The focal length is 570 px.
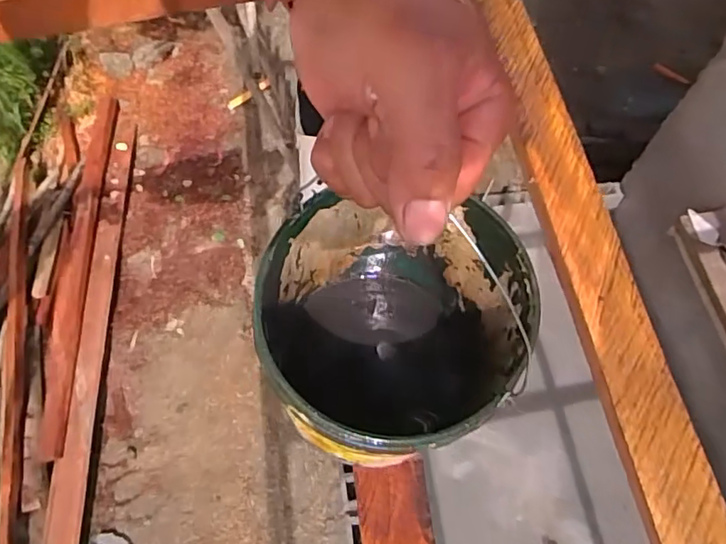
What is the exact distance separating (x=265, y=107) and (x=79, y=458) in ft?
5.820

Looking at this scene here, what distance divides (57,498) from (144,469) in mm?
353

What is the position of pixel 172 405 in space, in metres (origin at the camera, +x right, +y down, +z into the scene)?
(-0.906, 0.637, 2.716)

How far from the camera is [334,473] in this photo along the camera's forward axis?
2522mm

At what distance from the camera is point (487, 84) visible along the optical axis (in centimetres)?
20.6

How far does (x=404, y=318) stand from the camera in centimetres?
52.9

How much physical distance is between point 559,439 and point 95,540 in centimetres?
196.8

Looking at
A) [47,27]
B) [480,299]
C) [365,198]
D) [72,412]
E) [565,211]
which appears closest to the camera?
[365,198]

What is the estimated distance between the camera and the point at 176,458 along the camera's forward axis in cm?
258.2

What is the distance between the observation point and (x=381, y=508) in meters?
0.530

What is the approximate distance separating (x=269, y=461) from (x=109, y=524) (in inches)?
27.05

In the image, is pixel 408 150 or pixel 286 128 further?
pixel 286 128

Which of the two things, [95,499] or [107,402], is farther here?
[107,402]

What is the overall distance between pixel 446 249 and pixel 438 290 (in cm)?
6.5

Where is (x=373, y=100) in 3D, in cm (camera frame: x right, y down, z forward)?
(0.4, -5.8, 19.3)

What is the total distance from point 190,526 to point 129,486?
12.65 inches

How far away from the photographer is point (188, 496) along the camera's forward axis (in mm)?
2487

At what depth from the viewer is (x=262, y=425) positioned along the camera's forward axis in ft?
8.744

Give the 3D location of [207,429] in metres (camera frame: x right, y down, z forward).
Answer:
(-0.726, 0.738, 2.678)

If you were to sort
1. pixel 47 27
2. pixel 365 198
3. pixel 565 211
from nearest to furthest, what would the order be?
pixel 365 198, pixel 565 211, pixel 47 27

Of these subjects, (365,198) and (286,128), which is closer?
(365,198)

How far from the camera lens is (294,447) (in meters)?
2.607

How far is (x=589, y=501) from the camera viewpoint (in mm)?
2281
